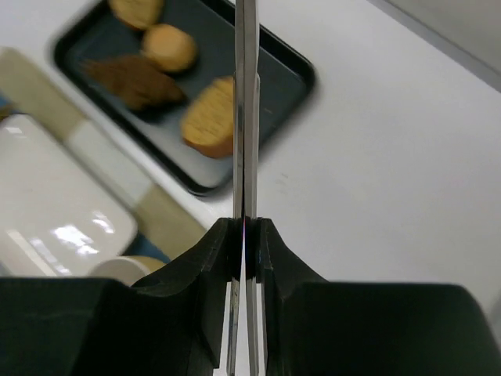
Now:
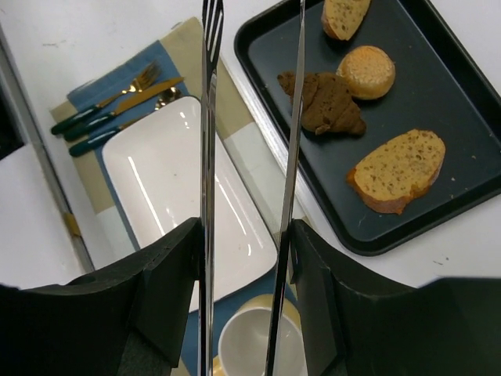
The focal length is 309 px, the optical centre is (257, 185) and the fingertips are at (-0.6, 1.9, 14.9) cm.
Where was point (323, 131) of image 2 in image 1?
[146, 105]
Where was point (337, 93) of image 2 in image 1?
[144, 70]
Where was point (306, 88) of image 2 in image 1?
[114, 72]
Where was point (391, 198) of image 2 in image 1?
[220, 141]
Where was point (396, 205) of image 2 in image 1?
[227, 145]
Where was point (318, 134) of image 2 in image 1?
[143, 109]
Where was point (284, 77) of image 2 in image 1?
[90, 68]
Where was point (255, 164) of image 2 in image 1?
[100, 156]
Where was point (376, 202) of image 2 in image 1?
[210, 149]
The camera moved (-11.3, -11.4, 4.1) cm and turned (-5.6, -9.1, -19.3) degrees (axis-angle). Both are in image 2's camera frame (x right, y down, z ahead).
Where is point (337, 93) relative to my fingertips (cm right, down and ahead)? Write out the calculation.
In image 1: (144, 70)
Lens distortion: small
Without the rotation = (144, 70) rotated by (5.6, 9.1, 19.3) degrees = (241, 16)
Shift in x = 241 − 337 = -96 px
Pixels from centre = 241 − 257 = -16 px
Depth = (focal length × move right − pixels from centre × move ahead) ÷ shift = (309 × (-11.3) − (-16) × 4.1) ÷ (-96) = (-3491.7 − (-65.6)) ÷ (-96) = -3426.1 ÷ (-96) = 35.7 cm
Right of the camera = (x − centre x) × depth ÷ focal length = (337 − 257) × 35.7 ÷ 309 = 9.2 cm
Down from the camera = (y − centre y) × depth ÷ focal length = (93 − 185) × 35.7 ÷ 309 = -10.6 cm
Offset = (right, down, depth) − fingertips = (9.2, -10.6, 35.7) − (-0.6, 1.9, 14.9) = (9.8, -12.5, 20.8) cm
Between the fingers? no
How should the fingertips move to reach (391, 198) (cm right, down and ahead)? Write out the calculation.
In image 1: (220, 141)
Lens distortion: small
Without the rotation = (220, 141) rotated by (5.6, 9.1, 19.3) degrees = (290, 109)
Shift in x = 290 − 391 = -101 px
Pixels from centre = 290 − 257 = 33 px
Depth = (focal length × move right − pixels from centre × move ahead) ÷ shift = (309 × (-11.3) − 33 × 4.1) ÷ (-101) = (-3491.7 − 135.3) ÷ (-101) = -3627 ÷ (-101) = 35.9 cm
Right of the camera ≈ 15.7 cm
Down from the camera ≈ 1.5 cm
Offset = (right, down, depth) − fingertips = (15.7, 1.5, 35.9) − (-0.6, 1.9, 14.9) = (16.3, -0.4, 21.0) cm
Between the fingers? no
